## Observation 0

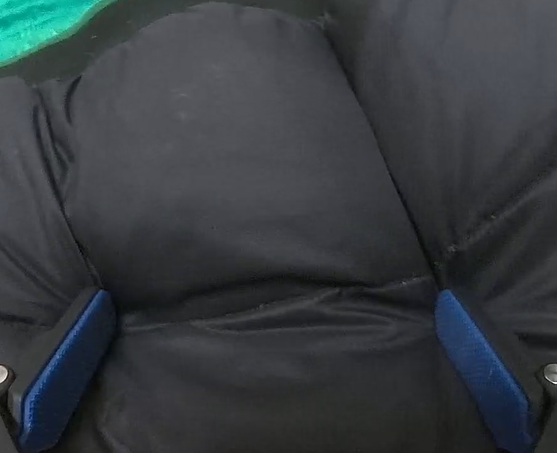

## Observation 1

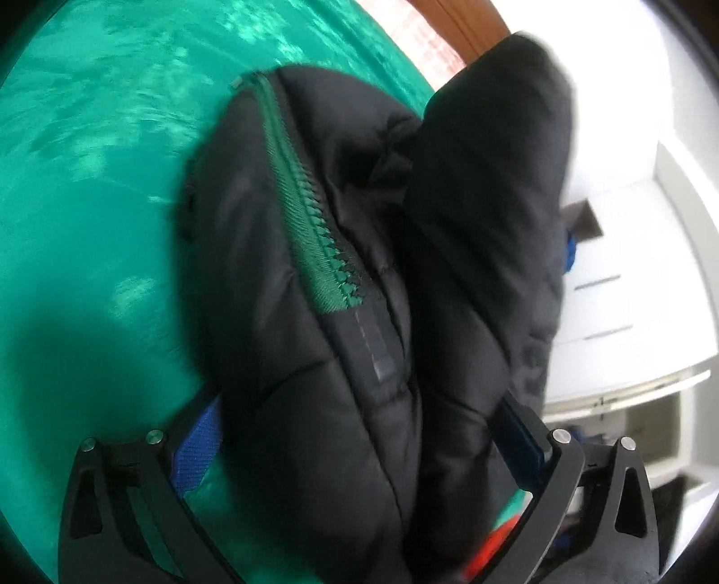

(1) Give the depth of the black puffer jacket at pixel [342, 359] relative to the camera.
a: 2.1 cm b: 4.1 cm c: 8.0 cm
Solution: c
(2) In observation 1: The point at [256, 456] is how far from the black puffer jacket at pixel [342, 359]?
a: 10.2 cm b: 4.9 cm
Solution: b
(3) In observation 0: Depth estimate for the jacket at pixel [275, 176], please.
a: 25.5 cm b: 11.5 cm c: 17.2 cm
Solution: b
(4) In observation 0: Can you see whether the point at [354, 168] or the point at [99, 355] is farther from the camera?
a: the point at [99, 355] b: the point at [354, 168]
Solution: b
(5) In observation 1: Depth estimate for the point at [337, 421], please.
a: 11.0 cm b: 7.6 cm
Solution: b
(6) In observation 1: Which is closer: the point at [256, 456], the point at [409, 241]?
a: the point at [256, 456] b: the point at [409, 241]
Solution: a
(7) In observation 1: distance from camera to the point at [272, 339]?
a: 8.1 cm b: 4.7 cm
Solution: a
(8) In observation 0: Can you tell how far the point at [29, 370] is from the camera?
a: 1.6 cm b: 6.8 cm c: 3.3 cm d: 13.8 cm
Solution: b
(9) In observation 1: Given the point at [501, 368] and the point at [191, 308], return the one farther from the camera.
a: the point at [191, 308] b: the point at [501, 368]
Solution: a
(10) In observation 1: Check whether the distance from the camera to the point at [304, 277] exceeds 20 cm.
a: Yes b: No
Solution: b
